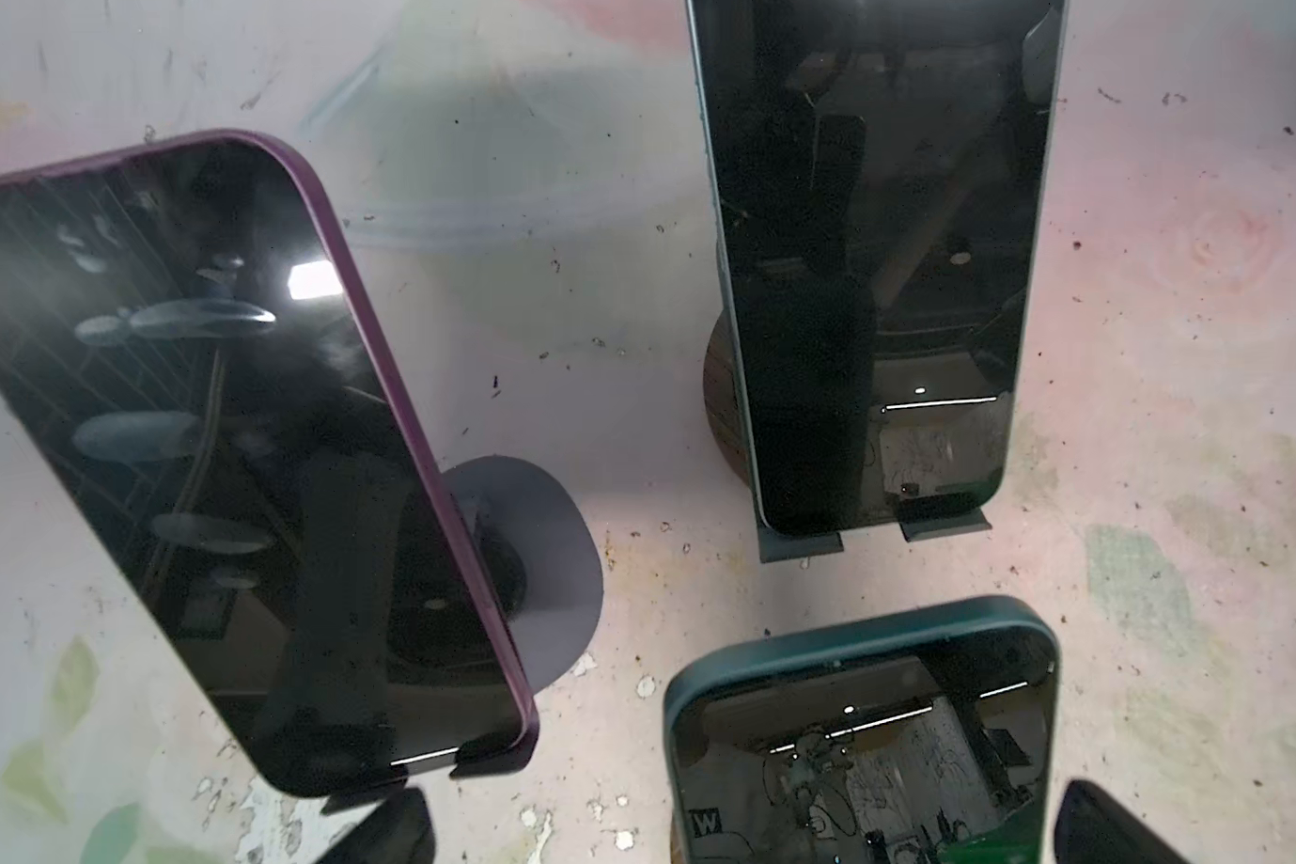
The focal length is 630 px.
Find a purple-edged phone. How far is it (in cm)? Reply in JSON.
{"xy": [221, 454], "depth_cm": 13.2}
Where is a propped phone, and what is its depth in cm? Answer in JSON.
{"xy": [876, 200], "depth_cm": 13.8}
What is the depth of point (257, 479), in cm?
13.5
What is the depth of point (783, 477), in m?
0.178
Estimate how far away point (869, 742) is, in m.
0.111
